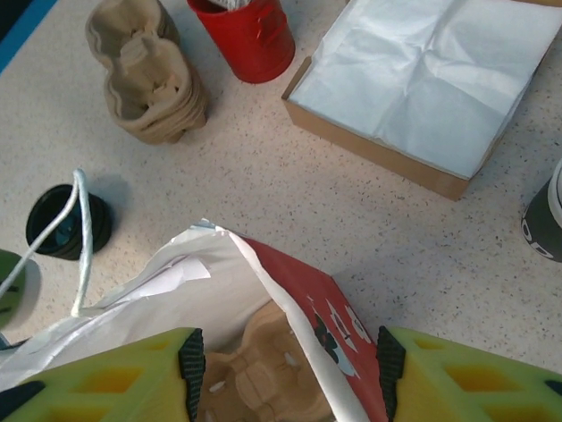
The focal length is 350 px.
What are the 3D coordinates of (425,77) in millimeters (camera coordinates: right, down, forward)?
(146, -134, 349)

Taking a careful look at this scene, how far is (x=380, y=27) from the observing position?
1.255 feet

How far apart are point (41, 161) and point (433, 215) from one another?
56.2cm

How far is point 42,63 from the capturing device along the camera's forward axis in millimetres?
603

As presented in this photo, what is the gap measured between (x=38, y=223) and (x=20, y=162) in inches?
7.20

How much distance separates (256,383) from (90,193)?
318 millimetres

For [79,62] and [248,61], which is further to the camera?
[79,62]

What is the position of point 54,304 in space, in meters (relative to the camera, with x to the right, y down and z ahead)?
(-0.297, 0.123, 0.456)

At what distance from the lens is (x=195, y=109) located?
0.41 meters

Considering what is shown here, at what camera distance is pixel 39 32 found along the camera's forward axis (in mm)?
629

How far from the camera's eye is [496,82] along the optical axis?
13.04 inches

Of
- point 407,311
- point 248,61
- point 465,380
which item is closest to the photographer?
point 465,380

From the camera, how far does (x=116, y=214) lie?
1.534 ft

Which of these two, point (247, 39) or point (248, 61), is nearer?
point (247, 39)

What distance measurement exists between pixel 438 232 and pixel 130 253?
1.196ft

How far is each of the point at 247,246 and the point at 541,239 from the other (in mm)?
277

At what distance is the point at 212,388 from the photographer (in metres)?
0.34

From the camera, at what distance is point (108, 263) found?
0.45m

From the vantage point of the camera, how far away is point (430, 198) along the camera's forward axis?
36.0 centimetres

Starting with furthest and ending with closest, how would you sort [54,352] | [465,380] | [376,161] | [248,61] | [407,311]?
[248,61]
[376,161]
[407,311]
[54,352]
[465,380]

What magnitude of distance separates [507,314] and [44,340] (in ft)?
1.15

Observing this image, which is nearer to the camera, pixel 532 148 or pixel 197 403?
pixel 197 403

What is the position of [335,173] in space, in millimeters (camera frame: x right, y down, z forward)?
(62, -42, 397)
